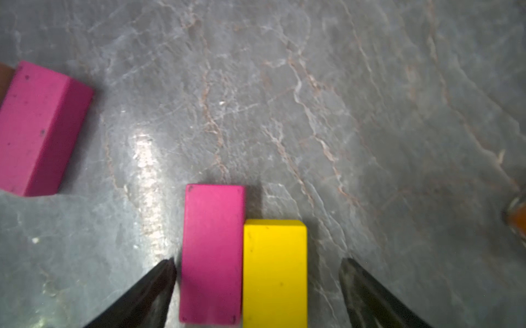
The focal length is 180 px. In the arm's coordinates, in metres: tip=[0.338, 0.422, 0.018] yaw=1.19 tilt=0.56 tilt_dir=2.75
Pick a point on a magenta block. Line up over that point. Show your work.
Magenta block: at (211, 253)
Spot straight below the gripper: (258, 268)
Gap right in the picture ≈ -0.022 m
Gap up in the picture ≈ 0.010 m
Picture right, in the arm's axes = (cos(yaw), sin(yaw)) = (cos(1.19), sin(1.19)) = (0.372, 0.928)
Picture up, in the arm's axes = (-sin(yaw), cos(yaw)) = (-0.928, 0.372)
Move = gap right · picture right + gap up · picture up = -0.022 · (0.372, 0.928) + 0.010 · (-0.928, 0.372) = (-0.017, -0.017) m
New position = tip + move = (0.338, 0.422) + (-0.017, -0.017) = (0.321, 0.405) m
Distance to move = √((-0.017)² + (-0.017)²) = 0.024 m
Lined up before moving (within 0.02 m)? 0.024 ≥ 0.02, so no
